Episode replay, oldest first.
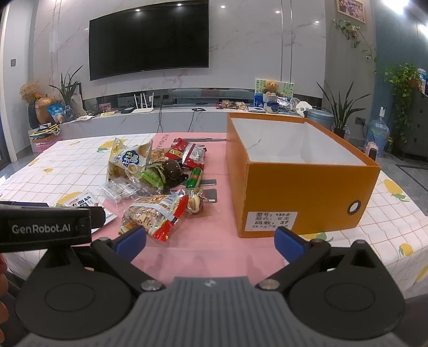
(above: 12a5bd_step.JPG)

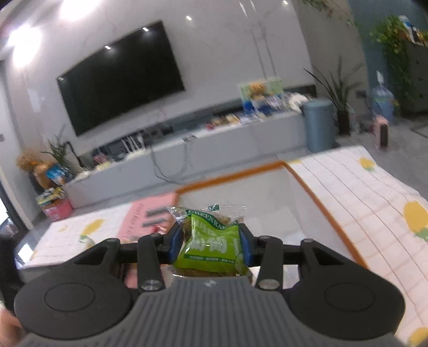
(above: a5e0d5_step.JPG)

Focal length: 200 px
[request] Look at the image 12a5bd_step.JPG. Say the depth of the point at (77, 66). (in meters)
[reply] 1.51 m
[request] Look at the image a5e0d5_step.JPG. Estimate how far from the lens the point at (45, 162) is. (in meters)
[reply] 1.76 m
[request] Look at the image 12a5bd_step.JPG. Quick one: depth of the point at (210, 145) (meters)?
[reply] 0.57 m
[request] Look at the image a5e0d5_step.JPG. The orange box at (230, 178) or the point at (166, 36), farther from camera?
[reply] the point at (166, 36)
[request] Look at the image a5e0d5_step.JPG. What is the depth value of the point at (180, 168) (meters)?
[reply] 1.60 m
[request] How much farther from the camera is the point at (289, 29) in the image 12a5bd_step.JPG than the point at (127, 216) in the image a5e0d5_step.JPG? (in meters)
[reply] 0.82 m
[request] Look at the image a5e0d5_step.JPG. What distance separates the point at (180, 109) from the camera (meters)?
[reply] 1.64 m
